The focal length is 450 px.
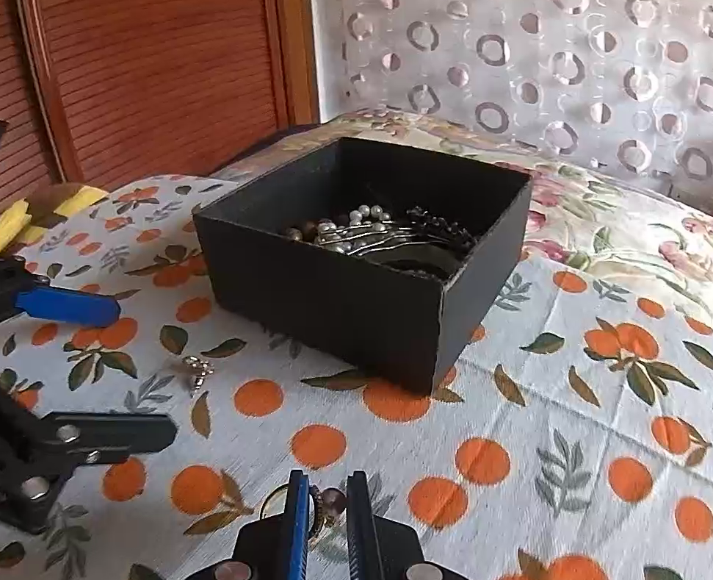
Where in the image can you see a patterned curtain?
(550, 10)

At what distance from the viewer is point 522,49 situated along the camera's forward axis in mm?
1655

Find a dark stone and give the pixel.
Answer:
(330, 503)

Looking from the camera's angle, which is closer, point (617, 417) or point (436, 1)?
point (617, 417)

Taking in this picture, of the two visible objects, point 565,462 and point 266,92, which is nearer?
point 565,462

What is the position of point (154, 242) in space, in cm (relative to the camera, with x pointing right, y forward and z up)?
(-14.5, 30.6, 3.9)

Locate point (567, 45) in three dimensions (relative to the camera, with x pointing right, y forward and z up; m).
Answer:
(0.871, 1.537, 1.051)

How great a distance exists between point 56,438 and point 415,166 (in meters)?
0.231

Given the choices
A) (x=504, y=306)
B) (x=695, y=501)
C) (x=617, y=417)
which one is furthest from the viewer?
(x=504, y=306)

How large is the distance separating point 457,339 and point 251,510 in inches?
4.14

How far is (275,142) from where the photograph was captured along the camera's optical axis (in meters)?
1.146

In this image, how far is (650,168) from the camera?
1606mm

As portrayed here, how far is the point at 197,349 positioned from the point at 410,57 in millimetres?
2097

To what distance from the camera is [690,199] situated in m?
1.553

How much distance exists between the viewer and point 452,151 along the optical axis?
3.952 feet

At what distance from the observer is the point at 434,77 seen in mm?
1936

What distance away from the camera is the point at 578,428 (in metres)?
0.164

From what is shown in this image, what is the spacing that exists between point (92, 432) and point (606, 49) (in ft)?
6.666

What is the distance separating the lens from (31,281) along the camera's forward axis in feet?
0.600
